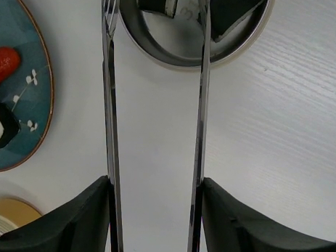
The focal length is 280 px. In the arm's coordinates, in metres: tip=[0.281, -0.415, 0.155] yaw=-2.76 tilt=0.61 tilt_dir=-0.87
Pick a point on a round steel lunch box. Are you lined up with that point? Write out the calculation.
Round steel lunch box: at (175, 49)
Spot straight below the gripper: (189, 126)
Gap right in the image: about -0.015 m
Gap up in the image: about 0.073 m
Image right, in the arm's axes = (cos(yaw), sin(yaw)) = (cos(-2.76), sin(-2.76)) = (-0.928, -0.372)
Image up, in the arm's axes = (-sin(yaw), cos(yaw)) = (0.372, -0.928)
Move = gap right * image right + gap up * image up = -0.015 * (-0.928, -0.372) + 0.073 * (0.372, -0.928) = (0.041, -0.062) m
Goal = tip + move = (0.281, -0.415) + (0.041, -0.062) = (0.322, -0.477) m
Distance to move = sqrt(0.041^2 + (-0.062)^2) = 0.074 m
Lined up (within 0.02 m)? 0.074 >= 0.02, so no
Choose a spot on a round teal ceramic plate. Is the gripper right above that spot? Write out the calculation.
Round teal ceramic plate: at (0, 21)
Spot straight below the gripper: (189, 126)
Gap right in the image: about -0.188 m
Gap up in the image: about 0.099 m
Image right, in the arm's axes = (cos(yaw), sin(yaw)) = (cos(-2.76), sin(-2.76)) = (-0.928, -0.372)
Image up, in the arm's axes = (-sin(yaw), cos(yaw)) = (0.372, -0.928)
Move = gap right * image right + gap up * image up = -0.188 * (-0.928, -0.372) + 0.099 * (0.372, -0.928) = (0.211, -0.022) m
Goal = tip + move = (0.281, -0.415) + (0.211, -0.022) = (0.492, -0.437) m
Distance to move = sqrt(0.211^2 + (-0.022)^2) = 0.212 m
Lined up (within 0.02 m)? 0.212 >= 0.02, so no
